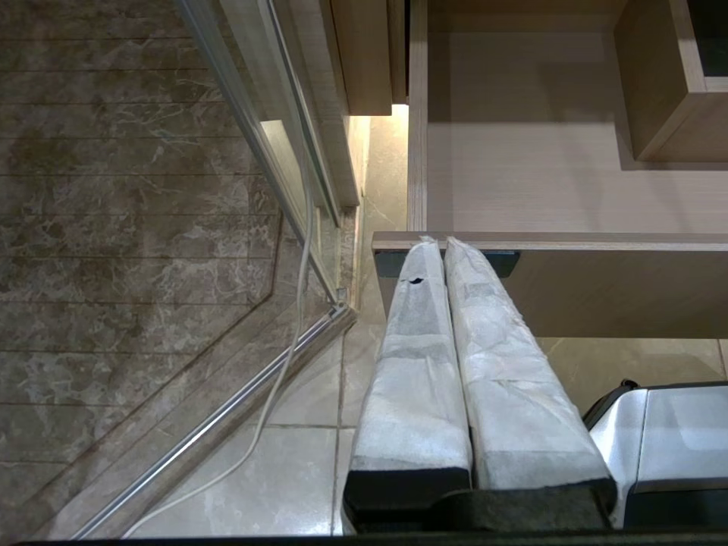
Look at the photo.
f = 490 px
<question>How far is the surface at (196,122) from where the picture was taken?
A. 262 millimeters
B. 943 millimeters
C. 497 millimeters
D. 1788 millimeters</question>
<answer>B</answer>
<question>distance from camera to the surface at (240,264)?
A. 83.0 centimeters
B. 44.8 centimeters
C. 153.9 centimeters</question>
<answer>A</answer>
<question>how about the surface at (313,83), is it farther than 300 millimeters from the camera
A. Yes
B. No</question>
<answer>A</answer>
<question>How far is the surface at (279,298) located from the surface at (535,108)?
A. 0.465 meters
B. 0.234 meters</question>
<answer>A</answer>
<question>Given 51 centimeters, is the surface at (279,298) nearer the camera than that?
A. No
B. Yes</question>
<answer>A</answer>
